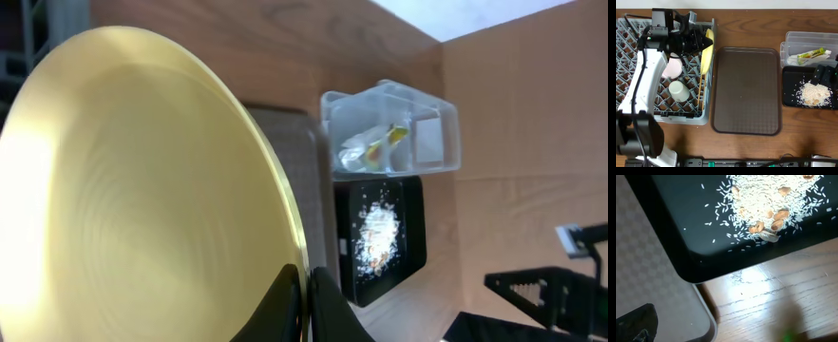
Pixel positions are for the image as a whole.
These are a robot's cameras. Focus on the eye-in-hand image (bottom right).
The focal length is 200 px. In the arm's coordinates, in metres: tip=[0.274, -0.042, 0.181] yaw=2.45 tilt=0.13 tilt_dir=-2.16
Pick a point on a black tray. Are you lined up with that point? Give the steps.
Black tray: at (668, 177)
Going straight down, the gripper lands at: (754, 234)
Error right in the image ≈ -0.112 m
Error up in the image ≈ 0.076 m
Image right, in the arm's axes = (cos(yaw), sin(yaw)) = (cos(2.45), sin(2.45)) = (-0.770, 0.638)
Image up, in the arm's axes = (-sin(yaw), cos(yaw)) = (-0.638, -0.770)
Move = error right * image right + error up * image up = -0.112 * (-0.770, 0.638) + 0.076 * (-0.638, -0.770) = (0.038, -0.130) m
New position = tip + move = (0.274, -0.042) + (0.038, -0.130) = (0.312, -0.172) m
Length of the move = sqrt(0.038^2 + (-0.130)^2) = 0.135 m
Lined up (within 0.02 m)? 0.135 >= 0.02, so no
